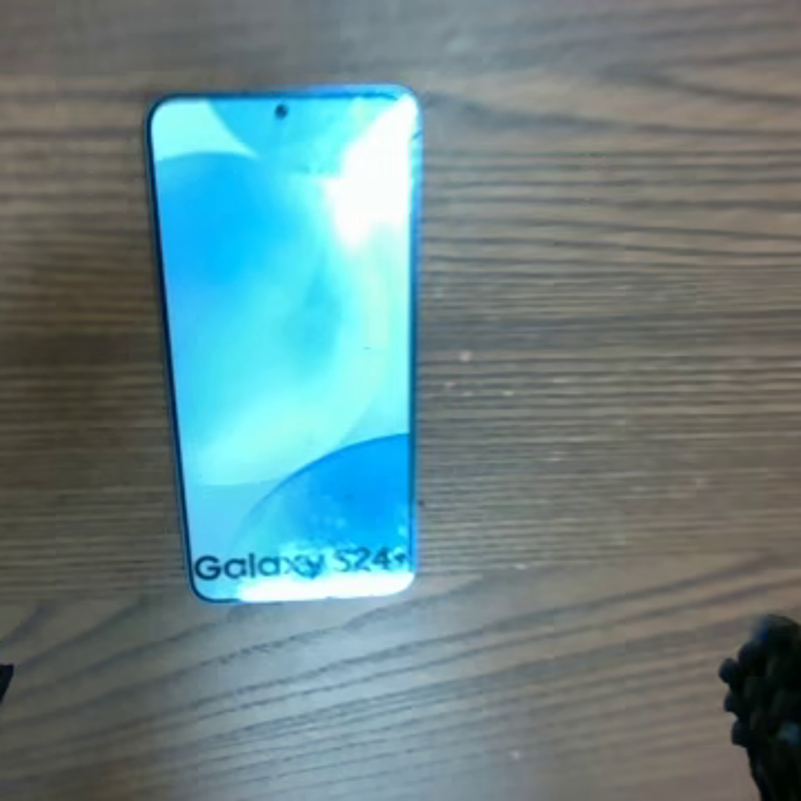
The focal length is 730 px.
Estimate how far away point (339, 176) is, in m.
0.206
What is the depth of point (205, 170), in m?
0.201
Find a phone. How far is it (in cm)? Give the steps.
Position in the image: (285, 343)
Endpoints: (282, 95), (311, 599)
Span in pixels = √((311 - 282)² + (599 - 95)²) = 505 px
Actual span ≈ 15.7 cm
Depth = focal length · actual span / span in pixels = 730 · 15.7 / 505 = 22.7 cm
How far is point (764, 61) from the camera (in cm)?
21.3
